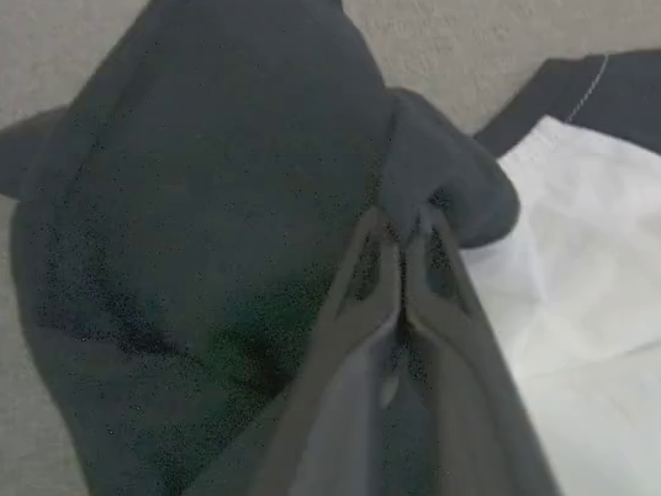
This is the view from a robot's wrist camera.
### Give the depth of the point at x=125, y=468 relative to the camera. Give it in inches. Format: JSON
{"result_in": 6.5}

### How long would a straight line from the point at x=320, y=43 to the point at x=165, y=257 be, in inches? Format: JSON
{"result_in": 2.5}

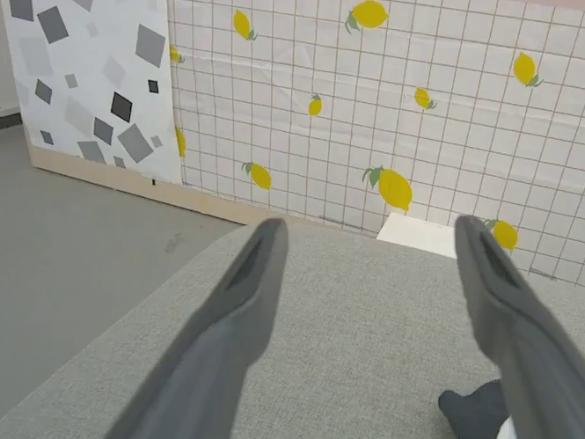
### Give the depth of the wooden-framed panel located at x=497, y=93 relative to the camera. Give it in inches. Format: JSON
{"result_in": 30.4}

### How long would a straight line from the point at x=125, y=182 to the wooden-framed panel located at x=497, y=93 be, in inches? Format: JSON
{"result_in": 40.5}

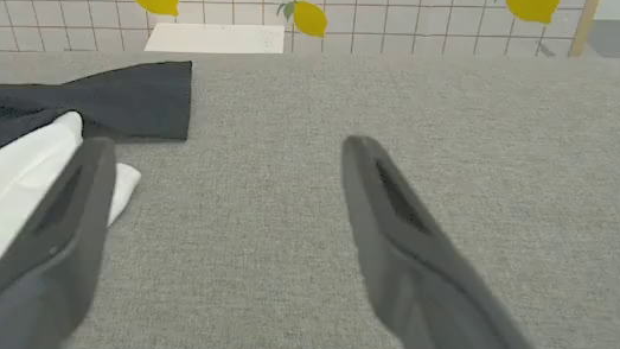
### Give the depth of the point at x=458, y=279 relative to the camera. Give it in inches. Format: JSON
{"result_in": 3.3}

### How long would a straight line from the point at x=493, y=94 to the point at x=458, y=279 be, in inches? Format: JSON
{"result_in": 13.4}

